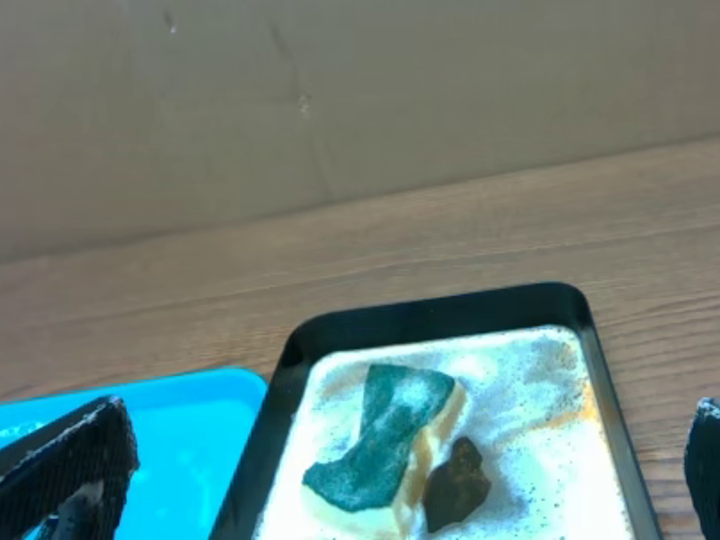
1. What's the left-right separation from the fingertips to the smaller black tray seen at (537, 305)?
1. left 8.1 cm
2. right 8.1 cm
2
2. Looking down the gripper's axis, how far ahead of the tips is the sponge?
1. 11.7 cm
2. 20.3 cm
3. 35.1 cm
4. 6.8 cm
1
3. How far apart sideways are the gripper tips and the sponge, and in what direction?
1. left 2.1 cm
2. right 2.1 cm
1
4. State the up/down offset of the sponge from the gripper's pointing line in the gripper frame.
1. up 15.2 cm
2. down 15.2 cm
2
